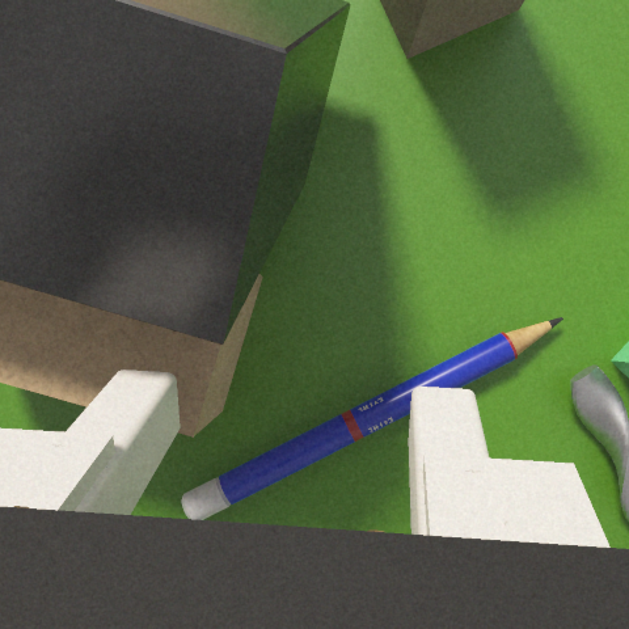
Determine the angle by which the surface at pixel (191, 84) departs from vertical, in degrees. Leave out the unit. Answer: 58
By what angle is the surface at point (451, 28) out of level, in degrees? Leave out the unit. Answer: 90
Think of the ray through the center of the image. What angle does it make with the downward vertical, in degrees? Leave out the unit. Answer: 1
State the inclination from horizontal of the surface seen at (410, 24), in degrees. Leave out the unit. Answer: 90
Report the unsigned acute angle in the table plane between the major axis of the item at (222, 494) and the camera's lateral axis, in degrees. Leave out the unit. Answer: 26
